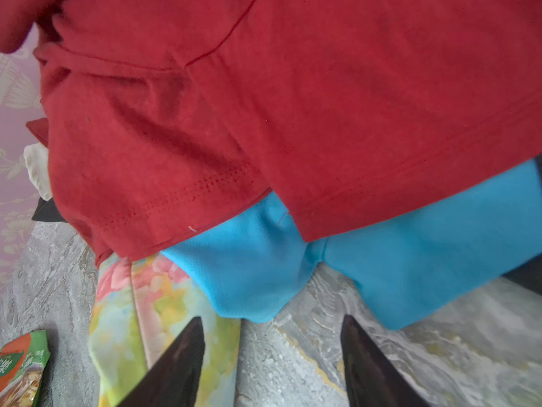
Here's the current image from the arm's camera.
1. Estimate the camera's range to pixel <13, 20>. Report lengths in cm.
11.9
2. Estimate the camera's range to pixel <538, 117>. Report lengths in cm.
10.9
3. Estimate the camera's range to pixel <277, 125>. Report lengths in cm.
11.4
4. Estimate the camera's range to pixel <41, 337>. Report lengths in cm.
26.8
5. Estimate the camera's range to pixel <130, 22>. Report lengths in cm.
10.4
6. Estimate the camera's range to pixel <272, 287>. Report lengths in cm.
12.8
